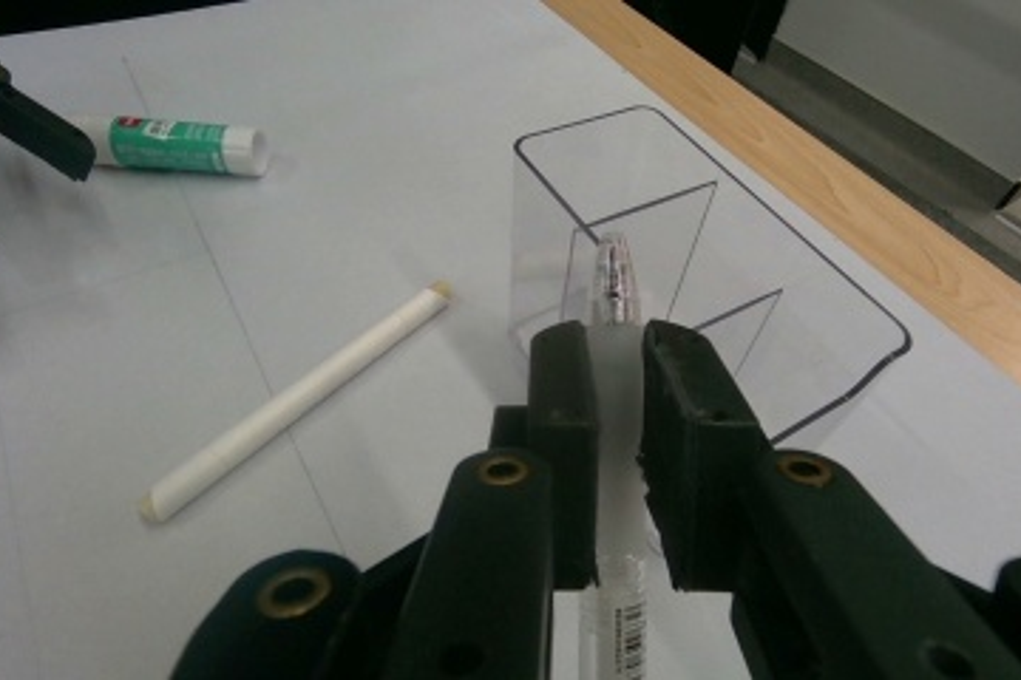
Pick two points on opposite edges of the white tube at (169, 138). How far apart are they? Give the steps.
Real span: about 2.3 cm
Opposite edges: (168, 167), (171, 122)
Span in pixels = sqrt((171 - 168)^2 + (167 - 122)^2) = 45 px
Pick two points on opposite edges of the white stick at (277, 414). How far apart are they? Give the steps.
Real span: about 14.5 cm
Opposite edges: (143, 515), (447, 287)
Span in pixels = sqrt((447 - 143)^2 + (515 - 287)^2) = 380 px
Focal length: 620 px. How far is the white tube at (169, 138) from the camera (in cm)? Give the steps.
Depth = focal length * real span / span in pixels = 620 * 2.3 / 45 = 31.7 cm
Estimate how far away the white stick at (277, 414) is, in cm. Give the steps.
Depth = focal length * real span / span in pixels = 620 * 14.5 / 380 = 23.7 cm
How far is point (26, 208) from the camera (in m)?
0.303
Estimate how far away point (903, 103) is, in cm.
146.9
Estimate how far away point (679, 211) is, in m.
0.213
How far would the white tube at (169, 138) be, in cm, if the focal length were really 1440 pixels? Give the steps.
Depth = focal length * real span / span in pixels = 1440 * 2.3 / 45 = 73.6 cm
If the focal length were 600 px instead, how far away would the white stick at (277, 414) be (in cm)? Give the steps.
Depth = focal length * real span / span in pixels = 600 * 14.5 / 380 = 22.9 cm
